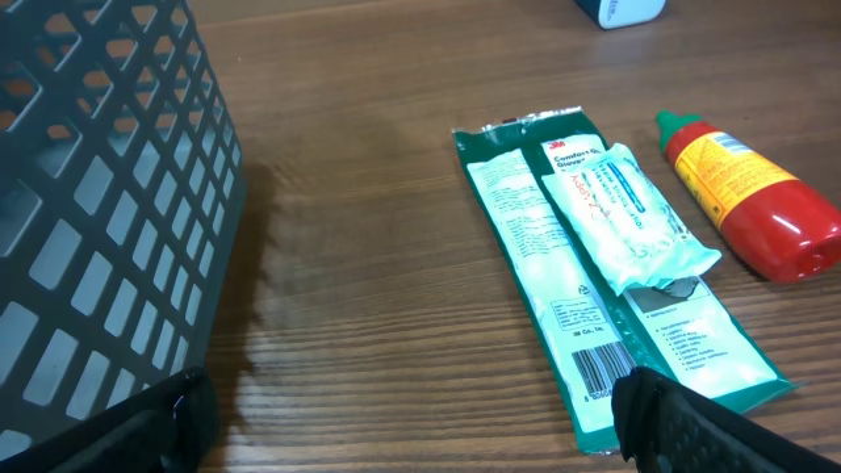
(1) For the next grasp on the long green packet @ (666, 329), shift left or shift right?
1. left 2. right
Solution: 2. right
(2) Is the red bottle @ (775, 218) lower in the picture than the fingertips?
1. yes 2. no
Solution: 2. no
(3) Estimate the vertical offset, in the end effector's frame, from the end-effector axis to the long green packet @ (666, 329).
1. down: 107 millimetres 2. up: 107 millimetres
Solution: 1. down: 107 millimetres
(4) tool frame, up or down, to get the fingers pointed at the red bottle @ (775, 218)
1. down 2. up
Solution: 1. down
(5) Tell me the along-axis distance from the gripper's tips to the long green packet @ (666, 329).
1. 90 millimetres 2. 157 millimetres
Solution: 2. 157 millimetres
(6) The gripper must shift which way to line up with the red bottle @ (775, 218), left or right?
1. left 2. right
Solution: 2. right
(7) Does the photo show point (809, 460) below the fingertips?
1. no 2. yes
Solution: 2. yes
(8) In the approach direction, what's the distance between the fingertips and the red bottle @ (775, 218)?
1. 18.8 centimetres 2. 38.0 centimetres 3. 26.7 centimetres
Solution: 1. 18.8 centimetres
